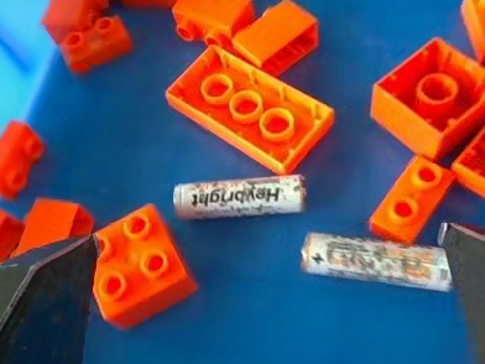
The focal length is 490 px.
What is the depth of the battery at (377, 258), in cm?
14.7
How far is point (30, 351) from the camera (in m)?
0.068
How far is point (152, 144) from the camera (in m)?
0.198
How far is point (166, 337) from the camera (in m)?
0.164
